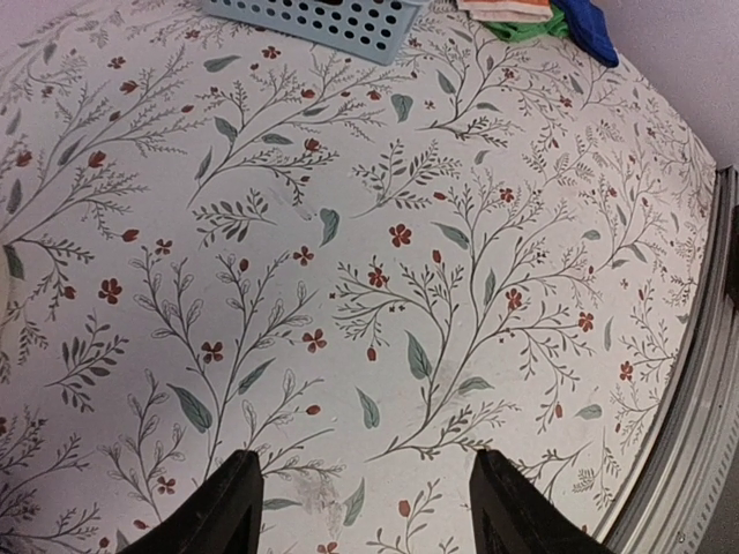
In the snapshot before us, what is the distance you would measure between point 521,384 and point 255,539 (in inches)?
8.62

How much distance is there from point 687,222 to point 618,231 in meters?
0.159

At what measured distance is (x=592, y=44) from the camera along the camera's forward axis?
412mm

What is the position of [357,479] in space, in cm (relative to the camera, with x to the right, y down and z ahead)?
(-0.5, 12.4, 21.2)

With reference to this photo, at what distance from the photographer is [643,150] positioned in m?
0.387

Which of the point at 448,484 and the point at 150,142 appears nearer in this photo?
the point at 448,484

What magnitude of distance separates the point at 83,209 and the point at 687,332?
1.805 ft

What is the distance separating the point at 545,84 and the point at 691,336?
0.316 meters

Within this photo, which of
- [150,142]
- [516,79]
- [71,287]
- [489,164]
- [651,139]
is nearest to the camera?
[71,287]

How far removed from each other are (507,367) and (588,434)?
0.094 m

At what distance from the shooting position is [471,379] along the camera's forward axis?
0.248 metres

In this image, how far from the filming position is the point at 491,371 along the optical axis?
0.253 meters

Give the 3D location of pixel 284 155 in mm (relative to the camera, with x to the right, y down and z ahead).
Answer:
(-58, -84, 271)

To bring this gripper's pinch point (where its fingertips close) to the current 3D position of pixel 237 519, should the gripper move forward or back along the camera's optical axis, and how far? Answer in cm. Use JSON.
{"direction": "back", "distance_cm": 1.7}

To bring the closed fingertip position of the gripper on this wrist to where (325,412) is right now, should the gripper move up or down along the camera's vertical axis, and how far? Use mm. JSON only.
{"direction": "down", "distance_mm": 31}

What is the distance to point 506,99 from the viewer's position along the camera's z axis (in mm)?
345

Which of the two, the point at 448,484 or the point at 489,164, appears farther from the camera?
the point at 489,164

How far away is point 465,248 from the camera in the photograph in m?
0.278

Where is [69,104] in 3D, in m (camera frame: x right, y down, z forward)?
(-0.249, -0.140, 0.245)

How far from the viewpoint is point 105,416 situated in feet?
0.622

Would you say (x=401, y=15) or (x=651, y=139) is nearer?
(x=401, y=15)

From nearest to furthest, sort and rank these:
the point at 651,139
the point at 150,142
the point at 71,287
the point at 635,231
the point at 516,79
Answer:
the point at 71,287 < the point at 150,142 < the point at 635,231 < the point at 516,79 < the point at 651,139

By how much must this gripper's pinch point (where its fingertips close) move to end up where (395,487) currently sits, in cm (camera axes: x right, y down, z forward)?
(1.8, 8.0, 12.1)

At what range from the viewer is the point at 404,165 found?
29.0 cm

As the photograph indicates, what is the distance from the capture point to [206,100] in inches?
10.70

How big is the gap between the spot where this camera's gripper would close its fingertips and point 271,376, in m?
0.140

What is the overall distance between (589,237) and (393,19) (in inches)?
9.88
